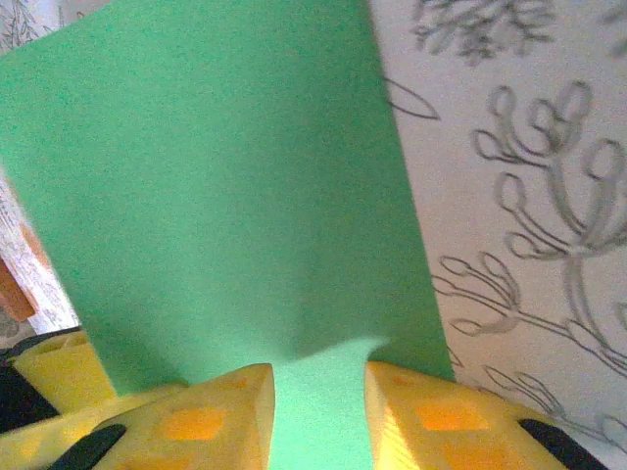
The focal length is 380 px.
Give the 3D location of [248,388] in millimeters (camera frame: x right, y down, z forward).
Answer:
(-14, 31, 76)

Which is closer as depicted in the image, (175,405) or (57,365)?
(175,405)

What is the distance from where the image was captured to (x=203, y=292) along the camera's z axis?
106 mm

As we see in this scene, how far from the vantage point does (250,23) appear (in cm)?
6.8

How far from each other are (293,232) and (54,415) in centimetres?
13.5

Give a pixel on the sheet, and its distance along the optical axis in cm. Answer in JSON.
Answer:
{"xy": [215, 177], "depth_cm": 8.9}

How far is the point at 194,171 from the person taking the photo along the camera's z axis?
91mm

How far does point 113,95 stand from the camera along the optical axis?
9.2cm

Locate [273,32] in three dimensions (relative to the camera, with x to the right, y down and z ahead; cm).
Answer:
(-0.7, -3.5, 6.6)

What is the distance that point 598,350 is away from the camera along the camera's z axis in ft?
0.183

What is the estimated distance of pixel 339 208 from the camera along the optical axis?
2.94 inches

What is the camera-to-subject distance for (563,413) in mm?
64

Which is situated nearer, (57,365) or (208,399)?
(208,399)

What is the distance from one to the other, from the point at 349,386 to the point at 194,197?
6.2 cm

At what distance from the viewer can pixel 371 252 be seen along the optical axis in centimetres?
7.5

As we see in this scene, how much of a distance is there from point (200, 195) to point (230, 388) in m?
0.045

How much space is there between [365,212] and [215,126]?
3.9cm

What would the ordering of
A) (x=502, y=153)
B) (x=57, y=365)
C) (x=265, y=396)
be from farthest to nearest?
(x=57, y=365) → (x=265, y=396) → (x=502, y=153)
